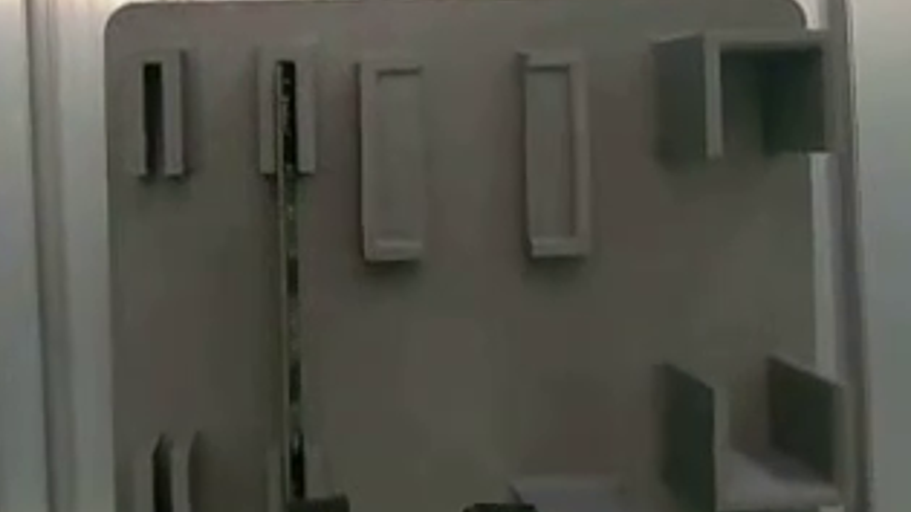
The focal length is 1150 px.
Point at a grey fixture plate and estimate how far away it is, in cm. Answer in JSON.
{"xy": [545, 218], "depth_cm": 32.5}
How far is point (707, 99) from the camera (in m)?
0.298
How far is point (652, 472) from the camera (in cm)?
33.3
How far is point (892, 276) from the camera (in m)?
0.345
